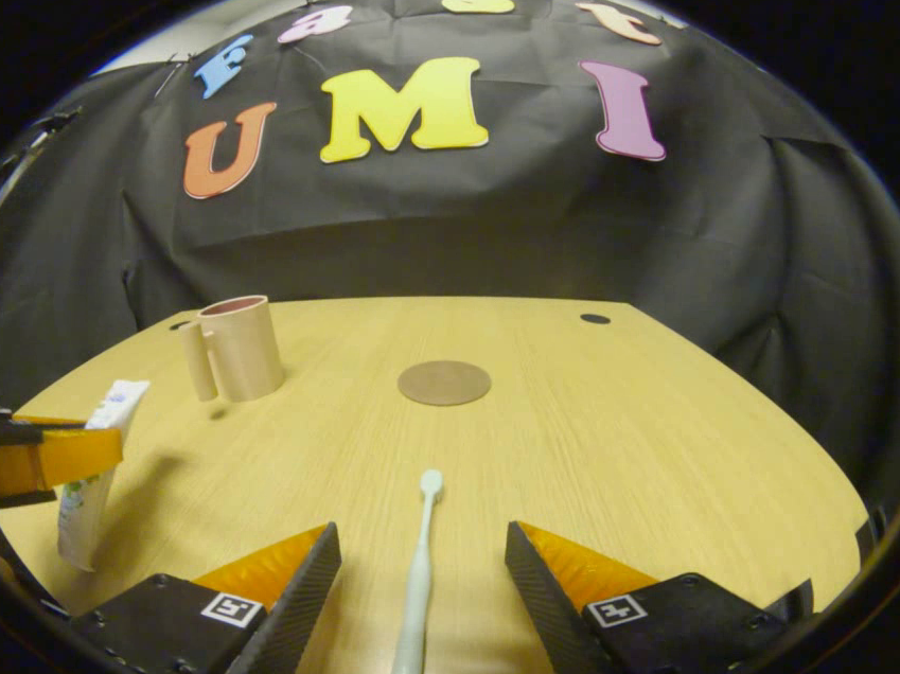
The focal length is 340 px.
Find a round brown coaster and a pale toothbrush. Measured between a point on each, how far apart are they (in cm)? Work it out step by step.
Round brown coaster: at (444, 383), depth ≈ 32.1 cm
Pale toothbrush: at (415, 603), depth ≈ 12.0 cm
Gap in the image plane ≈ 11.0 cm
Depth gap = 32.1 − 12.0 = 20.1 cm
Distance = √(gap in the image plane² + depth gap²) = √(11.0² + 20.1²) = 22.9 cm
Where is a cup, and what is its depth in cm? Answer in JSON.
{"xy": [236, 349], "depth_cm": 26.5}
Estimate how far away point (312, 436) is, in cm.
24.6
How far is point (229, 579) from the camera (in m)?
0.082
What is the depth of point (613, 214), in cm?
52.7
